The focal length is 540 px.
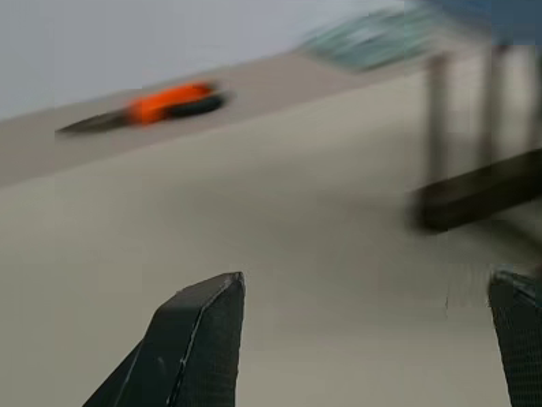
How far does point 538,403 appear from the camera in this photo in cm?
7.7

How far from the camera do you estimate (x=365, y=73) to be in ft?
1.909

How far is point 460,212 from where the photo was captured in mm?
288

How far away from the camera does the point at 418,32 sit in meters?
0.621

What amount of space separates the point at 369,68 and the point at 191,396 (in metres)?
0.560

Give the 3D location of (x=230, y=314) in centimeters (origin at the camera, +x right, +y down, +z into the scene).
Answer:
(-0.7, 1.9, 9.3)

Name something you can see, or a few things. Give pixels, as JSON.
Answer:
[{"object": "clear packet", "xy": [380, 36]}]

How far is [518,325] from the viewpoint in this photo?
0.283 feet

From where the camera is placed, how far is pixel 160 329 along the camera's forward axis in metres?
0.075

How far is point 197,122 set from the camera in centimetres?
51.4

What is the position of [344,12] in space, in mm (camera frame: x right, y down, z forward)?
(95, -244, 706)

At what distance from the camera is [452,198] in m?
0.285
